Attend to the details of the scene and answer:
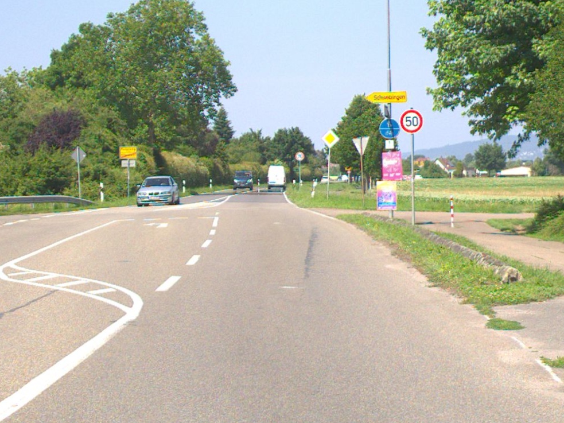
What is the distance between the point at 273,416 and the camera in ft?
40.6

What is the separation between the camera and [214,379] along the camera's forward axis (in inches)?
571

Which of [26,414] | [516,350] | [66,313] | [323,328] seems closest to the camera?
[26,414]

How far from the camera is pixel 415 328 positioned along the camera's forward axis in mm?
18860

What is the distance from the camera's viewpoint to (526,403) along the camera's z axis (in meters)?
13.3

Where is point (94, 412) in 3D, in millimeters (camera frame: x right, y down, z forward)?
(-1181, 1263, 12494)

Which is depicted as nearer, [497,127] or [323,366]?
[323,366]

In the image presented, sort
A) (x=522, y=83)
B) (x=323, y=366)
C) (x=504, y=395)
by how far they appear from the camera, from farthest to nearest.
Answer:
(x=522, y=83) > (x=323, y=366) > (x=504, y=395)

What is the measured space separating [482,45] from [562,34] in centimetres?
211

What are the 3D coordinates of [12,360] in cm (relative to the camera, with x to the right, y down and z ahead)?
(-215, 118, 1575)

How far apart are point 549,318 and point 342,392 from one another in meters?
6.42

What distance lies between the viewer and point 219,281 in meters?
25.5

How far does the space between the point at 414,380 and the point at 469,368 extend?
0.92 metres

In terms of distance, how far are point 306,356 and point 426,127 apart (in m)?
32.4

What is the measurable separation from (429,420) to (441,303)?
933 centimetres

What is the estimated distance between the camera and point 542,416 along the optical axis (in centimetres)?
1256

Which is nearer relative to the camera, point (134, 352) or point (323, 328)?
point (134, 352)

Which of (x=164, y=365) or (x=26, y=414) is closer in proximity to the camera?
(x=26, y=414)

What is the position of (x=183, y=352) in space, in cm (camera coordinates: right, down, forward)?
(-81, 116, 1637)

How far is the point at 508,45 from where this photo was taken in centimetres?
5110

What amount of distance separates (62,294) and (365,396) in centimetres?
1013

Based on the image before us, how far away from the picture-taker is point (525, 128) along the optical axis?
53343 millimetres

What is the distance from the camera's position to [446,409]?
12.9 meters
